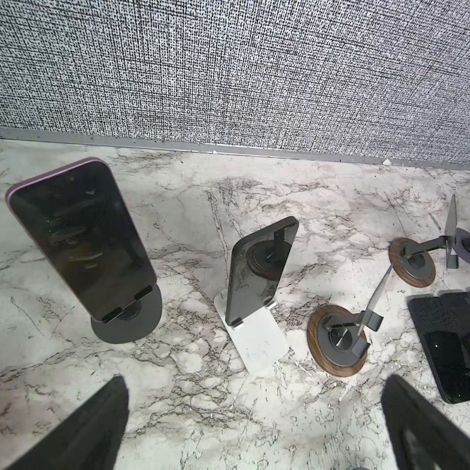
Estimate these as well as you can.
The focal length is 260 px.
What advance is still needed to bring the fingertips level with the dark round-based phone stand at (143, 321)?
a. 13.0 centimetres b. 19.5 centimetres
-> b
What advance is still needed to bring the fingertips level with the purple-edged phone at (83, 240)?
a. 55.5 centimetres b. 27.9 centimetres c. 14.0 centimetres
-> c
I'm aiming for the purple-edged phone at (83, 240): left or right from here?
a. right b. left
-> b
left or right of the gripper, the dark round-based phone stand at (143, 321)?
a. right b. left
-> b
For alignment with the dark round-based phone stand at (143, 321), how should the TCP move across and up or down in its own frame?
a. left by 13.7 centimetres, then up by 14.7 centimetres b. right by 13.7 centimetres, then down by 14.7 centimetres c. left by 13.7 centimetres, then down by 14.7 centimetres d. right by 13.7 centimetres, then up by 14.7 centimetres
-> c
